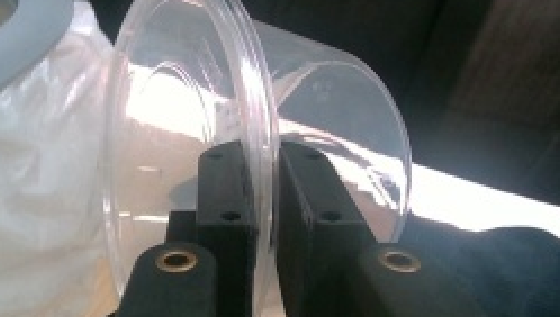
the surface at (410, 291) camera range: 0.07 m
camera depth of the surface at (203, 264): 0.07 m
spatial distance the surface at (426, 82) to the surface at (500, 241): 0.92 m
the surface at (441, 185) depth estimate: 1.35 m
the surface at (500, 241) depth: 0.39 m
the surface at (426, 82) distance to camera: 1.26 m
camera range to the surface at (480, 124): 1.29 m
